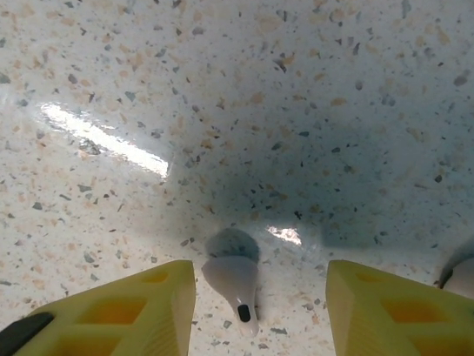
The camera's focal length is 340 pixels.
Question: From this vantage point, how far off is the pale pinkish earbud at (x=232, y=278)? Tell me briefly.
Answer: 9.9 centimetres or so.

